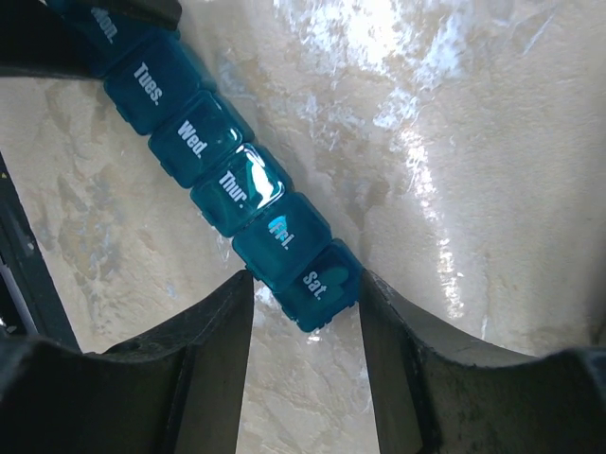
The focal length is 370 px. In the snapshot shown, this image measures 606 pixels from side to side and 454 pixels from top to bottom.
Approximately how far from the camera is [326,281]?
16.4 centimetres

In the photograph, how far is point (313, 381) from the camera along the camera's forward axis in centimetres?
20.3

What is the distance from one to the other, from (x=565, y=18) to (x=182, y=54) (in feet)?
0.531

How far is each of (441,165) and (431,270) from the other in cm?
5.1

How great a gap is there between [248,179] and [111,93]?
0.231ft

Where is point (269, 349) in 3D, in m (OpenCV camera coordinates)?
(-0.022, 0.064, 0.203)

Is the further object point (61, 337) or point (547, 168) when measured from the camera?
point (61, 337)

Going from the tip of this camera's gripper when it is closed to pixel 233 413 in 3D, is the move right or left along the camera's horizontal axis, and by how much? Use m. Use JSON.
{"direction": "left", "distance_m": 0.021}

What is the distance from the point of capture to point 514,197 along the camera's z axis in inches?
6.73

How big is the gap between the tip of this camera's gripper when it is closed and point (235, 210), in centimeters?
4.4

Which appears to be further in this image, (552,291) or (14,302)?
(14,302)

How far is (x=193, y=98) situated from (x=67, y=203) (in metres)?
0.109

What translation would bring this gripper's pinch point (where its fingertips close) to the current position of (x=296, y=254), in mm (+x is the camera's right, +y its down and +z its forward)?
(-5, -8, 12)

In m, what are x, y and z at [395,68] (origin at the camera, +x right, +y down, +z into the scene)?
(0.039, -0.075, 0.169)

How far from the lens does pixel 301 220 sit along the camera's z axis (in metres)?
0.160

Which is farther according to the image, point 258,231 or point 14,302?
point 14,302

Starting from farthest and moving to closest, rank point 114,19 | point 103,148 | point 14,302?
point 14,302, point 103,148, point 114,19

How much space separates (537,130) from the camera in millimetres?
165

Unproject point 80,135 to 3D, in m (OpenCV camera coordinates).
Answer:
(-0.124, -0.052, 0.198)

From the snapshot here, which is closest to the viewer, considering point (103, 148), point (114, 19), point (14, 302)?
point (114, 19)

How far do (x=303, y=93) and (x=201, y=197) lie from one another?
2.72 inches

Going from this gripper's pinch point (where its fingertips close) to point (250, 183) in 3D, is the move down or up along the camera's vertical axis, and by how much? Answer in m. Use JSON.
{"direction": "up", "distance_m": 0.039}

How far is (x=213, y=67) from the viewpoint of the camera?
181mm

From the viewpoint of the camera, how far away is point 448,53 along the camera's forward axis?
0.541 ft

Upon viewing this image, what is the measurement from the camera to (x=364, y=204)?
182 mm

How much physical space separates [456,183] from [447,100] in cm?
3.8

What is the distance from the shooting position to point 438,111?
0.169 m
